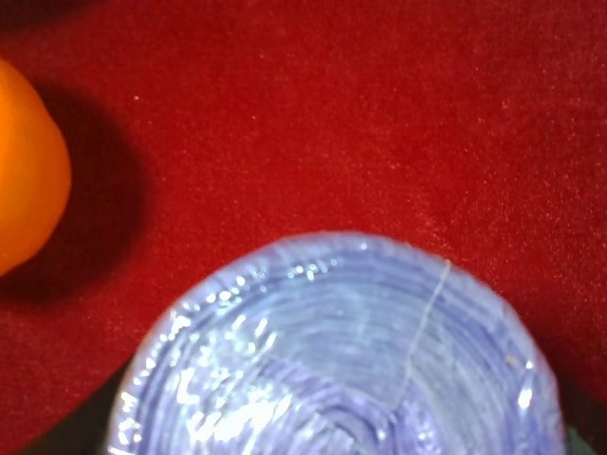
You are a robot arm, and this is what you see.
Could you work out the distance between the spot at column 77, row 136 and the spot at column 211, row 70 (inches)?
2.0 inches.
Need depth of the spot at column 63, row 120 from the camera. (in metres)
0.195 metres.
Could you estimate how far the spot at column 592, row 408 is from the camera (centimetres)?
10.5 centimetres.
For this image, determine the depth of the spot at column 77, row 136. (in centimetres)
19.4 centimetres.
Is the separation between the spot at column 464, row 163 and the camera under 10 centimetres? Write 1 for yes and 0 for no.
0
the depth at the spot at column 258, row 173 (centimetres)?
19.1 centimetres.
